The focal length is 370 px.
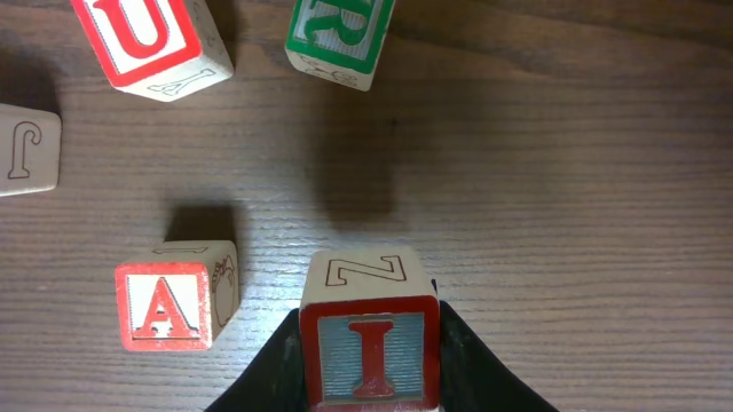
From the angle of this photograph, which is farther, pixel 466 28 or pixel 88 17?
pixel 466 28

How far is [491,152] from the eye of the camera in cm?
14.6

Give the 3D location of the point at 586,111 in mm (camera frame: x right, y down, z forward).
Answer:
(88, -36, 144)

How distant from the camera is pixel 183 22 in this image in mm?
109

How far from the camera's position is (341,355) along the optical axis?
8.1 cm

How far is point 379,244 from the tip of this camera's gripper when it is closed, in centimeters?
5.9

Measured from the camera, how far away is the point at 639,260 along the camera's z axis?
15.3 cm

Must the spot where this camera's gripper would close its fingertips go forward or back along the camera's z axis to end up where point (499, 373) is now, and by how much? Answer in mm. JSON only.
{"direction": "back", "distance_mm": 34}

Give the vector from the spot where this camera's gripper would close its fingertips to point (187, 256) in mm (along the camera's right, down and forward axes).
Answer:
(-59, -17, 31)

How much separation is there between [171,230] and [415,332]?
111 mm

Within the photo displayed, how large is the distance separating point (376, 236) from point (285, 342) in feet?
0.258

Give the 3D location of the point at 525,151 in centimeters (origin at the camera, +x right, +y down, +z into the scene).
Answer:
(6.4, -2.1, 14.6)

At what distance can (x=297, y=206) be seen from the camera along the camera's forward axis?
14.7 cm

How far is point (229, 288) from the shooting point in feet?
0.456

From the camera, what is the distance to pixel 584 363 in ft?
0.521

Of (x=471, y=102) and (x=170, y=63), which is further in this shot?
(x=471, y=102)

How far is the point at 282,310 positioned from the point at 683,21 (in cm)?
19.3

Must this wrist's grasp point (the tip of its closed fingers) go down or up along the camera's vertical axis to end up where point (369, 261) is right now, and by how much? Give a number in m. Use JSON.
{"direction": "up", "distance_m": 0.020}

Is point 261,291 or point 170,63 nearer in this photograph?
point 170,63

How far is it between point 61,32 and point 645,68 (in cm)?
22.2

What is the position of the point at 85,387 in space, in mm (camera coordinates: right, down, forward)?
(-118, 77, 156)

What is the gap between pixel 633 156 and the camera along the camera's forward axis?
0.147 m

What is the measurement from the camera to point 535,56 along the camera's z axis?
14.1cm

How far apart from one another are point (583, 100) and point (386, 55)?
7.9 centimetres

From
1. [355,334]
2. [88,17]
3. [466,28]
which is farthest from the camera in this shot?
[466,28]

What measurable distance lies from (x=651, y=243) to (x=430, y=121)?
0.345 ft

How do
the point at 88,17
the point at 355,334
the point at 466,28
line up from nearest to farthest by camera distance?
the point at 355,334 → the point at 88,17 → the point at 466,28
